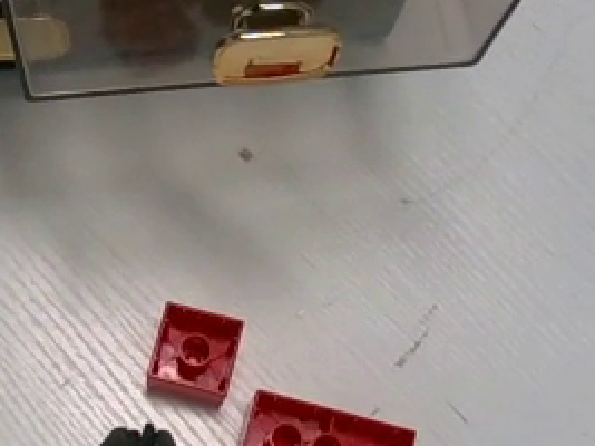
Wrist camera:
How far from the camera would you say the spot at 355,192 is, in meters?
roughly 0.399 m
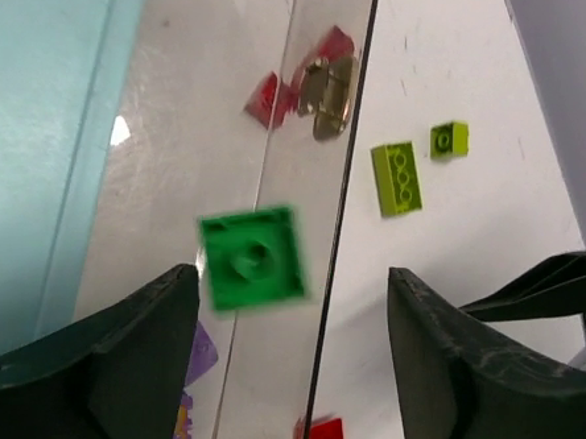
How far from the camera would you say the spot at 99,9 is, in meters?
roughly 0.146 m
